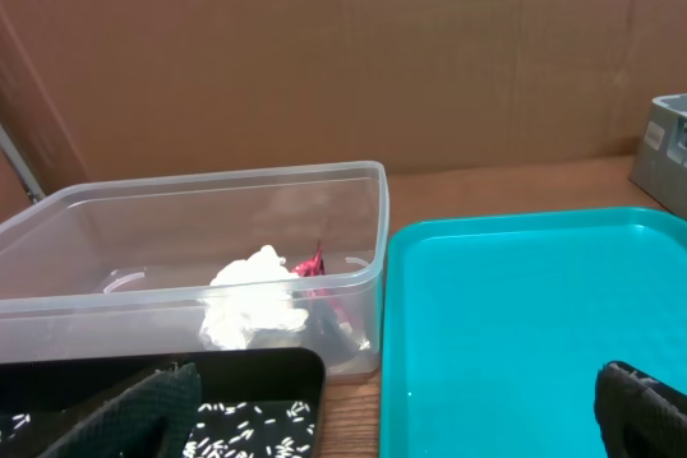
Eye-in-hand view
<question>tcp to the teal tray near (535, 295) along the approach axis, how far
Measure in inches. A rough figure will do. Return JSON.</question>
<answer>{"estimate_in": 9}</answer>
<question>Looking at the image, is the teal tray situated on the gripper's left or right? Return JSON.</question>
<answer>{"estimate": "right"}</answer>
